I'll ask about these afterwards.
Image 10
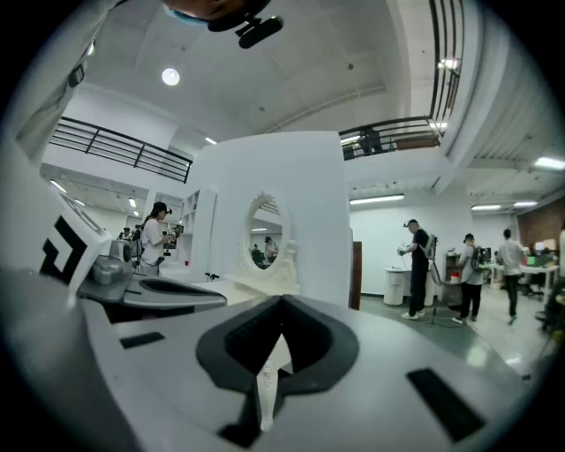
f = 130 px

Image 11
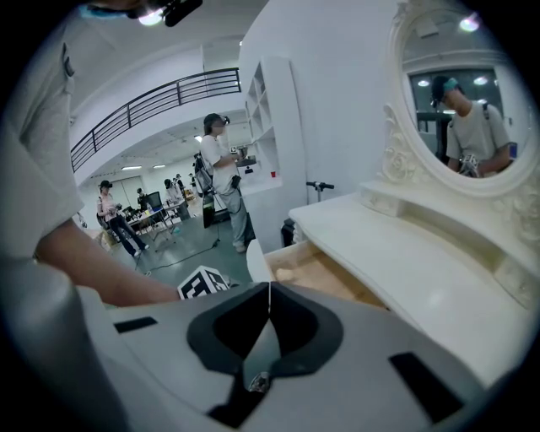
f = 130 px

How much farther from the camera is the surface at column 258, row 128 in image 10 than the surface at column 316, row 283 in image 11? 12.5 ft
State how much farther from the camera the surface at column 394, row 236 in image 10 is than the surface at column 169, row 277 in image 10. 3.7 ft
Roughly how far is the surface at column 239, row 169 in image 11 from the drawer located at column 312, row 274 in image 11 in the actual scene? 7.6 ft
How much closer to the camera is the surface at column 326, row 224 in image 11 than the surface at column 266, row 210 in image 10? 2.3 ft
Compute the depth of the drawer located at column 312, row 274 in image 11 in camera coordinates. 1.3 ft
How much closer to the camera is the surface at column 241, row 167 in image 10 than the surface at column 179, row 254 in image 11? 1.0 ft
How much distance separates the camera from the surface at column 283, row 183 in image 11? 3.6 ft
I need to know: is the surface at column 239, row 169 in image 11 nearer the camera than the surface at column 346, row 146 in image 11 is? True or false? False
